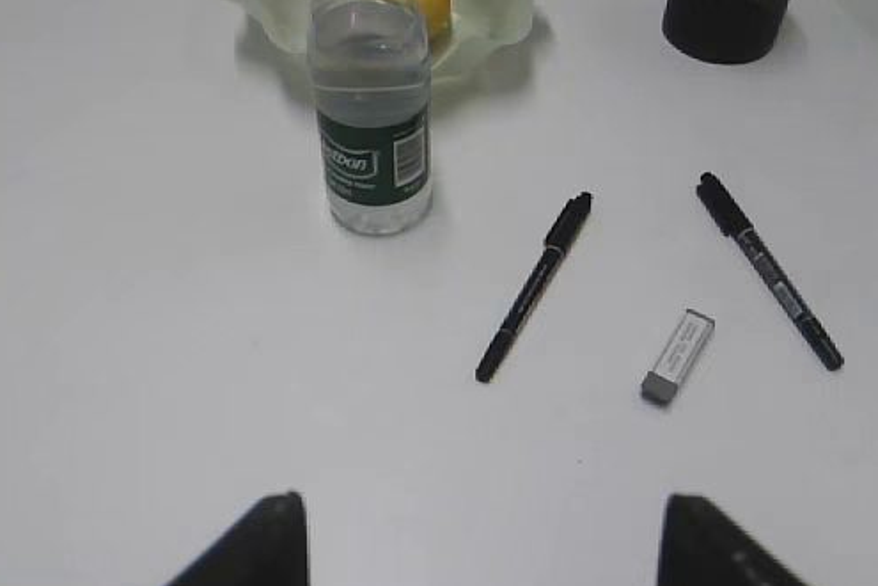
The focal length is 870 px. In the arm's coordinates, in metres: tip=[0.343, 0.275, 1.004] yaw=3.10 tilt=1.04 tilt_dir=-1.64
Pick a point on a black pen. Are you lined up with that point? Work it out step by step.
Black pen: pixel (715, 196)
Where the gripper would land if lowered straight down: below the picture
Error right in the picture ≈ 0.150 m
Error up in the picture ≈ 0.317 m
Picture right, in the arm's axes = (cos(yaw), sin(yaw)) = (cos(3.10), sin(3.10)) = (-0.999, 0.042)
Picture up, in the arm's axes = (-sin(yaw), cos(yaw)) = (-0.042, -0.999)
Move = error right × picture right + error up × picture up = 0.150 × (-0.999, 0.042) + 0.317 × (-0.042, -0.999) = (-0.163, -0.310) m
New position = tip + move = (0.343, 0.275) + (-0.163, -0.310) = (0.180, -0.035) m
Distance to move = √((-0.163)² + (-0.310)²) = 0.350 m
Lined up (within 0.02 m)? 0.350 ≥ 0.02, so no
